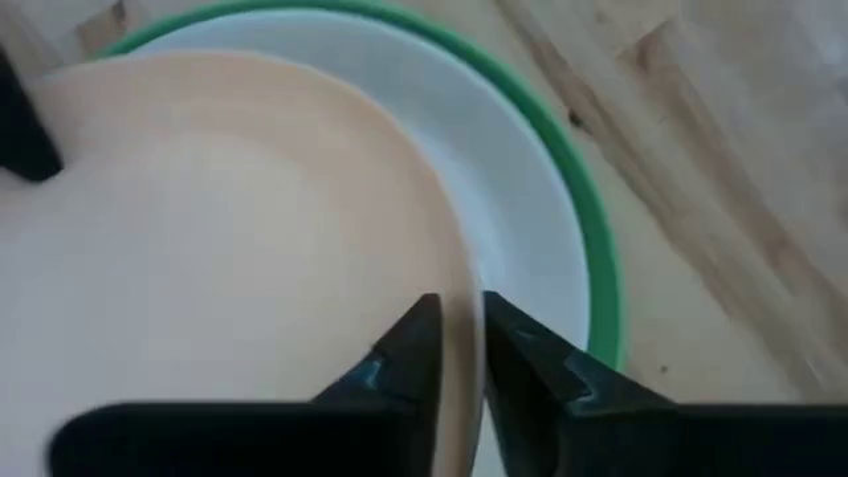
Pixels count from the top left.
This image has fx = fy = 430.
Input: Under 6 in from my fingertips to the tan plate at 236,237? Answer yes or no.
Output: yes
